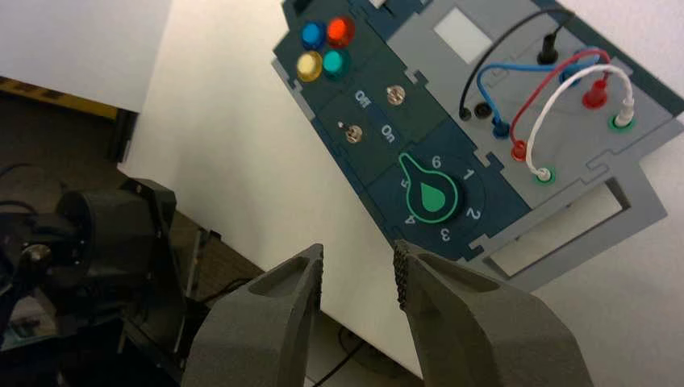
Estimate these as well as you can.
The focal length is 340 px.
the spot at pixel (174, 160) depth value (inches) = 25.4
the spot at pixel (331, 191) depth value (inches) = 17.7
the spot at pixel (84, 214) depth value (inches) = 16.3
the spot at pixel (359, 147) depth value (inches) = 13.0
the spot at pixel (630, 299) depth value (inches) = 11.1
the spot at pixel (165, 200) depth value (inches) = 19.3
